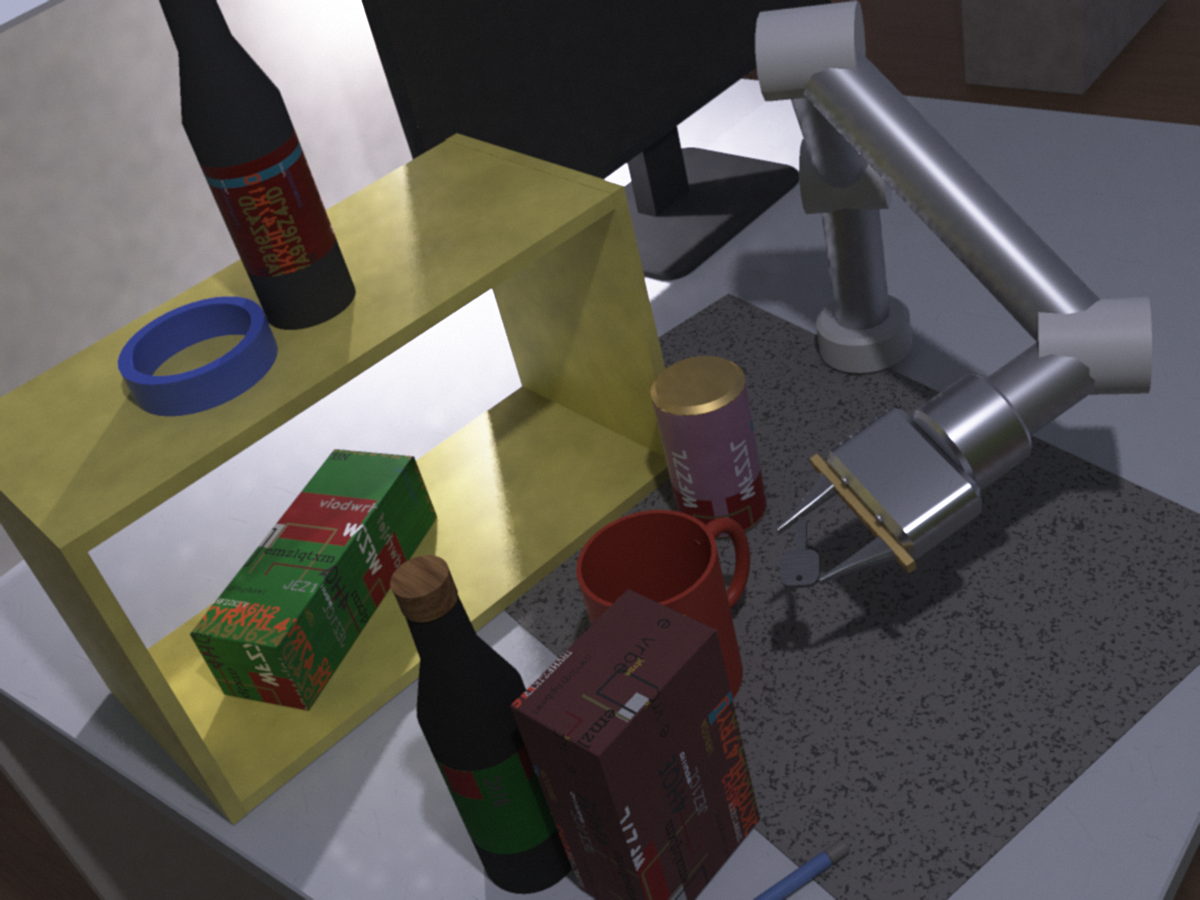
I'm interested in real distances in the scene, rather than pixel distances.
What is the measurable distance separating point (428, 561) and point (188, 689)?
1.222 ft

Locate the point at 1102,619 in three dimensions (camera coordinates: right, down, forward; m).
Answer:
(0.317, 0.107, 0.850)

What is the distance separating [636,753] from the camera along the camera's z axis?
667 millimetres

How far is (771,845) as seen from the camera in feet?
2.544

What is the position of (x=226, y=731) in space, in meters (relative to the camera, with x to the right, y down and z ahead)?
(-0.255, 0.192, 0.922)

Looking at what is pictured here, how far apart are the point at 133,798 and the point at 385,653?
0.508 m

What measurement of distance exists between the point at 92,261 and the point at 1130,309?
816 millimetres

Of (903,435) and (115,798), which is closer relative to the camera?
(903,435)

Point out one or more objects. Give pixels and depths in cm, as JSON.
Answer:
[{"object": "can", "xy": [710, 440], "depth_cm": 92.2}, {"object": "box", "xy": [316, 579], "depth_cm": 92.7}]

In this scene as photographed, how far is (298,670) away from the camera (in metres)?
0.905

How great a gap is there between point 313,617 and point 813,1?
0.891 metres

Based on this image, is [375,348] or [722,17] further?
[722,17]

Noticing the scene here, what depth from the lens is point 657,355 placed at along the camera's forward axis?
0.989 meters

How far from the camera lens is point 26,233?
1081 mm

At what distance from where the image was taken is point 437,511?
106.0 centimetres

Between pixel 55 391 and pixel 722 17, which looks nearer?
pixel 55 391

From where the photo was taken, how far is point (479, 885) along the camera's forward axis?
0.797 meters

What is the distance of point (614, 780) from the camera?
2.162 ft
